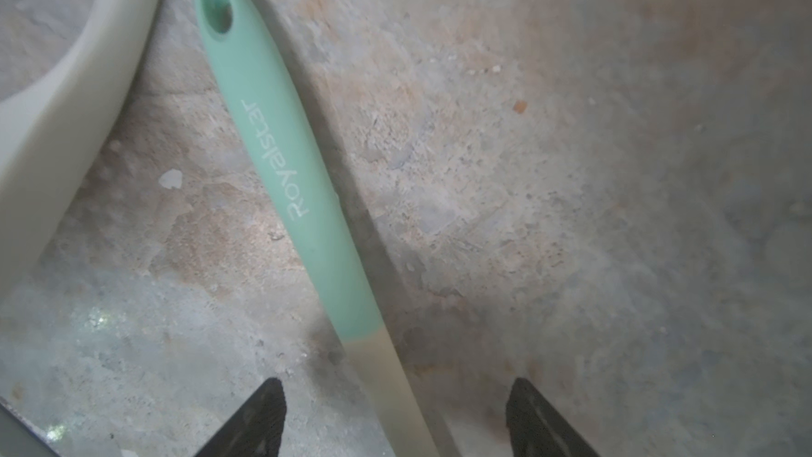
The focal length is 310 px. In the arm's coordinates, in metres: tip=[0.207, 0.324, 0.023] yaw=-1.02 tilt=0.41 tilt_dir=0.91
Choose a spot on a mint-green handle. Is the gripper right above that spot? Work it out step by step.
Mint-green handle: pixel (256, 86)
Where the gripper would land: (400, 370)
Error right in the image ≈ -0.041 m
Error up in the image ≈ 0.084 m
Image right, in the arm's axes = (cos(yaw), sin(yaw)) = (cos(-1.02), sin(-1.02)) = (0.523, -0.852)
Image up, in the arm's axes = (-sin(yaw), cos(yaw)) = (0.852, 0.523)
Move = error right · image right + error up · image up = -0.041 · (0.523, -0.852) + 0.084 · (0.852, 0.523) = (0.050, 0.079) m
Goal = tip + move = (0.207, 0.324) + (0.050, 0.079) = (0.257, 0.403) m
Length of the move = √(0.050² + 0.079²) = 0.093 m
Lined up (within 0.02 m)? 0.093 ≥ 0.02, so no
